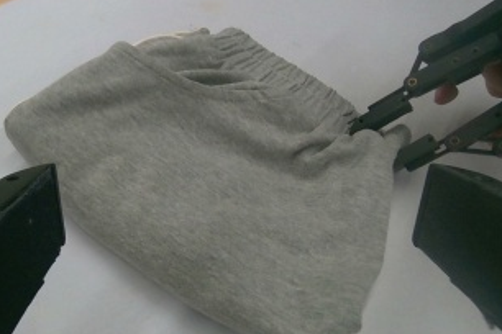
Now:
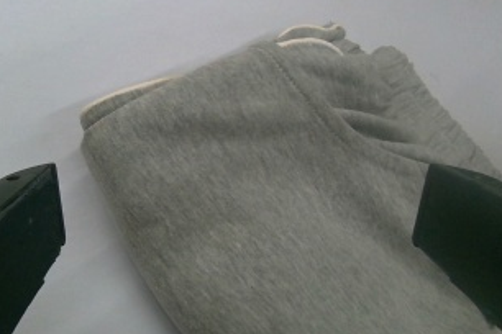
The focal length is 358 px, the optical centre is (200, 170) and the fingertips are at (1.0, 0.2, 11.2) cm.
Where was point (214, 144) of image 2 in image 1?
[95, 113]
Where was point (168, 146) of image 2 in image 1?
[61, 118]
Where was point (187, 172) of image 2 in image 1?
[76, 132]
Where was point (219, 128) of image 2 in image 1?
[94, 101]
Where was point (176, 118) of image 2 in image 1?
[60, 99]
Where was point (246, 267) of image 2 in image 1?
[124, 179]
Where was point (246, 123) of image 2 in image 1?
[112, 94]
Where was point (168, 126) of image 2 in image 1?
[56, 105]
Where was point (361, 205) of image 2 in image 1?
[217, 131]
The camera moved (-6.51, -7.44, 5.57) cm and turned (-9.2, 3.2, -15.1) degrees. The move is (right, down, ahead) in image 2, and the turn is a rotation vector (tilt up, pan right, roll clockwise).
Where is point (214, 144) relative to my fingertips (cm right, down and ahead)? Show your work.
In image 1: (95, 113)
Lens distortion: small
Without the rotation = (95, 113) rotated by (9.2, -3.2, 15.1) degrees = (95, 21)
Shift in y = 21 - 144 = -123 px
Pixels from centre = 21 - 170 = -149 px
Depth = (focal length × move down - pixels from centre × move ahead) / shift = (358 × (-7.44) - (-149) × 5.57) / (-123) = (-2663.52 - (-829.93)) / (-123) = -1833.59 / (-123) = 14.9 cm
Right of the camera = (x - centre x) × depth / focal length = (214 - 200) × 14.9 / 358 = 0.6 cm
Down from the camera = (y - centre y) × depth / focal length = (144 - 170) × 14.9 / 358 = -1.1 cm
From the fingertips = (right, down, depth) - fingertips = (0.6, -1.1, 14.9) - (1.0, 0.2, 11.2) = (-0.4, -1.3, 3.7) cm
Between the fingers? no
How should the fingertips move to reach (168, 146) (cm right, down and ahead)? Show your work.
In image 1: (61, 118)
Lens distortion: small
Without the rotation = (61, 118) rotated by (9.2, -3.2, 15.1) degrees = (58, 16)
Shift in y = 16 - 146 = -130 px
Pixels from centre = 16 - 170 = -154 px
Depth = (focal length × move down - pixels from centre × move ahead) / shift = (358 × (-7.44) - (-154) × 5.57) / (-130) = (-2663.52 - (-857.78)) / (-130) = -1805.74 / (-130) = 13.9 cm
Right of the camera = (x - centre x) × depth / focal length = (168 - 200) × 13.9 / 358 = -1.2 cm
Down from the camera = (y - centre y) × depth / focal length = (146 - 170) × 13.9 / 358 = -0.9 cm
From the fingertips = (right, down, depth) - fingertips = (-1.2, -0.9, 13.9) - (1.0, 0.2, 11.2) = (-2.2, -1.1, 2.7) cm
Between the fingers? no
